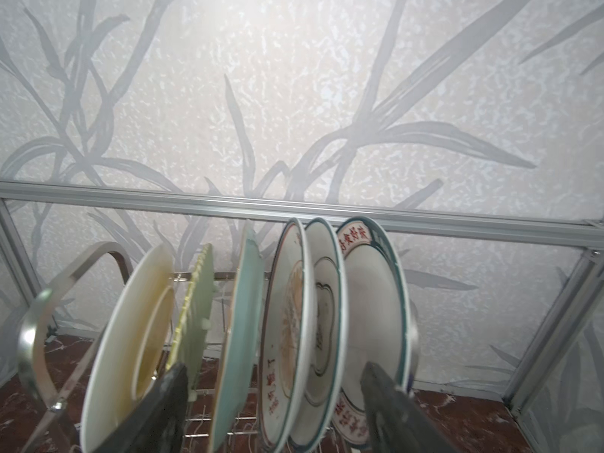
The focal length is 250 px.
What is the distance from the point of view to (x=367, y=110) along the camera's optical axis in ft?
1.414

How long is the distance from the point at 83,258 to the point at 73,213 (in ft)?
1.350

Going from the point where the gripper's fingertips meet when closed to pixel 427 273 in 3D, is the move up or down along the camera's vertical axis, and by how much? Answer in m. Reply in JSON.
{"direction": "down", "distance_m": 0.038}

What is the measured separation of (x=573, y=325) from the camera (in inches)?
20.72

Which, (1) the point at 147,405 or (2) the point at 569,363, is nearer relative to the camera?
(1) the point at 147,405

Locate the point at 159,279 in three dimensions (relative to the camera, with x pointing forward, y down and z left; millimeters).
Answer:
(218, 46, 131)

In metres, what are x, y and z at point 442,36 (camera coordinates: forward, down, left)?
(0.391, -0.252, -0.195)

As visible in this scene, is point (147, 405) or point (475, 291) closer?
point (147, 405)

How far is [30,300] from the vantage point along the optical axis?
59.5cm

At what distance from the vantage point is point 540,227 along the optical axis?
0.472m

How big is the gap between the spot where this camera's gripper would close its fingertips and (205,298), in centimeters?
14.3

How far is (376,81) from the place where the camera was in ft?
1.362

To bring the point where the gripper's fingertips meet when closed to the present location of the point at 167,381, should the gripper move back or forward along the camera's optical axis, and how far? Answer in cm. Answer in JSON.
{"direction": "back", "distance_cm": 1.7}

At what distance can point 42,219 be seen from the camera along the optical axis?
0.530 m

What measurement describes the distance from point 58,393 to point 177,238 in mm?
365

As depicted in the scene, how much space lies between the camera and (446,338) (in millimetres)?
609

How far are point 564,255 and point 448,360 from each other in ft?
0.979

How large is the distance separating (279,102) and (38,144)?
50.6cm

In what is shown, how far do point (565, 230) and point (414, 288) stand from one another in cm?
24.3

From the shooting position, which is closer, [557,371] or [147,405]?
[147,405]

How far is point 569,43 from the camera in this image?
0.391 metres

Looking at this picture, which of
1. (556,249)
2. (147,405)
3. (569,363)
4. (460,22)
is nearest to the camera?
(147,405)

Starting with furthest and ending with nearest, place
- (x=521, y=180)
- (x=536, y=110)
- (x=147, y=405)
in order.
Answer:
(x=521, y=180) → (x=536, y=110) → (x=147, y=405)

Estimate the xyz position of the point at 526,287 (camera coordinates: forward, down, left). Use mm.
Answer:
(542, 109, -423)

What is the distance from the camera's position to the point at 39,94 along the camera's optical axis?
1.405 feet

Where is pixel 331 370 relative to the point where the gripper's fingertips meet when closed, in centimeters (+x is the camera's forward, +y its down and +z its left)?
(7.8, 3.8, -3.1)

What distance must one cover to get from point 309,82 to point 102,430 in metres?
0.461
